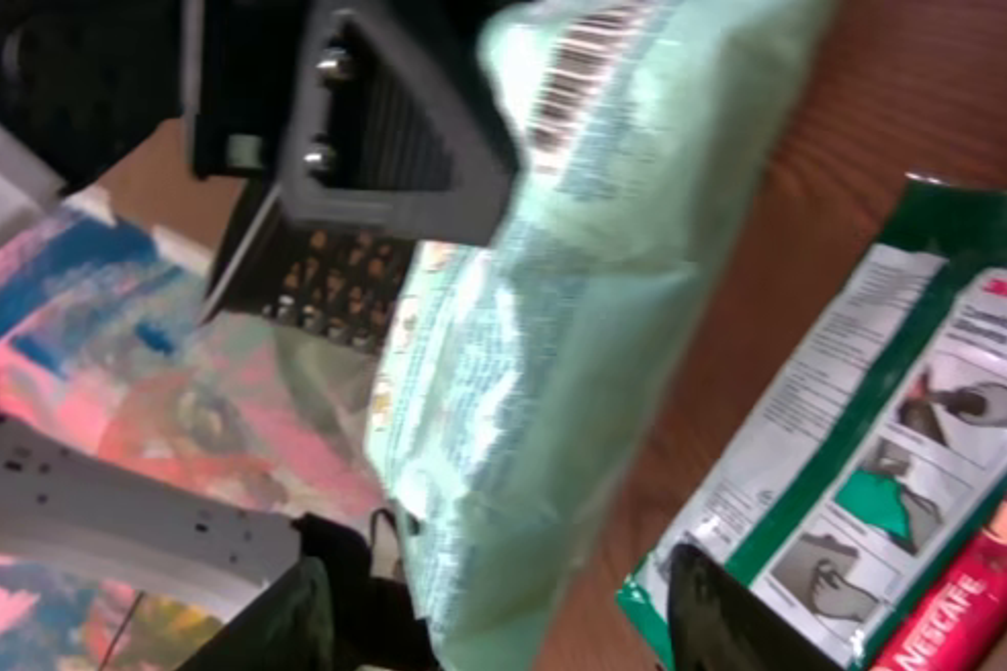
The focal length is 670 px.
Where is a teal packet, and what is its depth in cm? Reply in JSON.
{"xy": [979, 326], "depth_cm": 29.7}
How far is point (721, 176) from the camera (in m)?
0.085
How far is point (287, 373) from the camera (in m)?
1.035
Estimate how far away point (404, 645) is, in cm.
48.1
